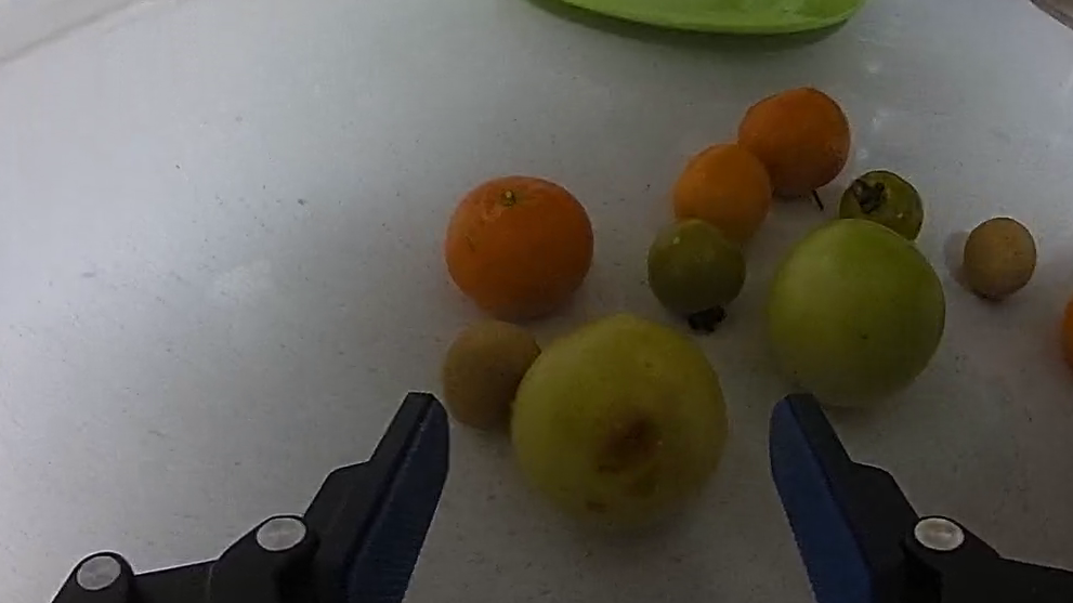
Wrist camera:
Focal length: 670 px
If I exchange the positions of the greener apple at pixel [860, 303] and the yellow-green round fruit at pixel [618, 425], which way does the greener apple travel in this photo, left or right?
left
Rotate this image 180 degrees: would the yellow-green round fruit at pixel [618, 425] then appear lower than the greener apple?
no
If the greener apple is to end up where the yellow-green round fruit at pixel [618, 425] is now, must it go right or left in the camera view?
left
